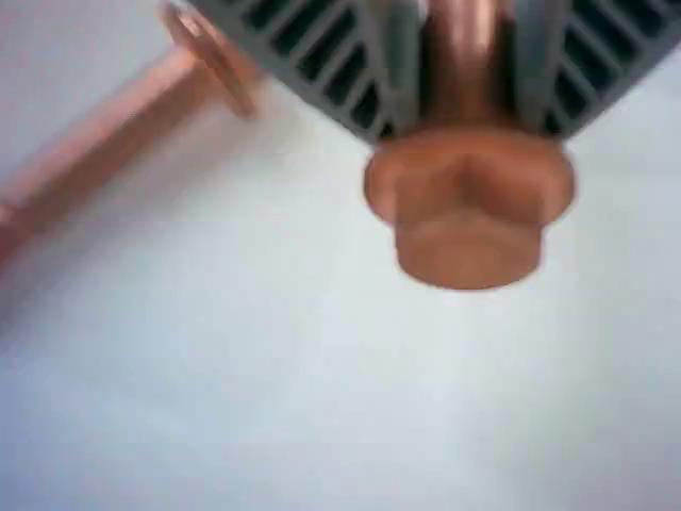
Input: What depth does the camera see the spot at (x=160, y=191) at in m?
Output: Roughly 0.168 m.
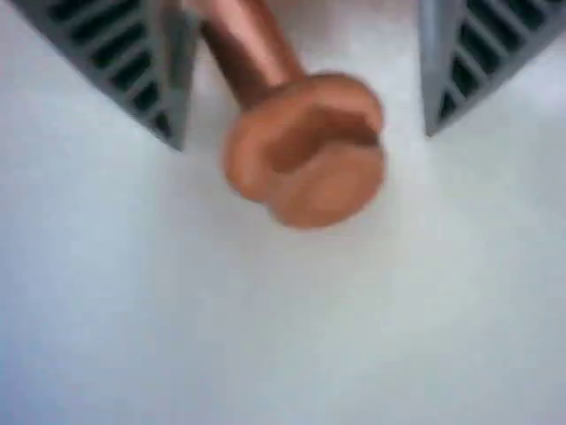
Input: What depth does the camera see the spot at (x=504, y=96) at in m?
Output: Roughly 0.125 m.
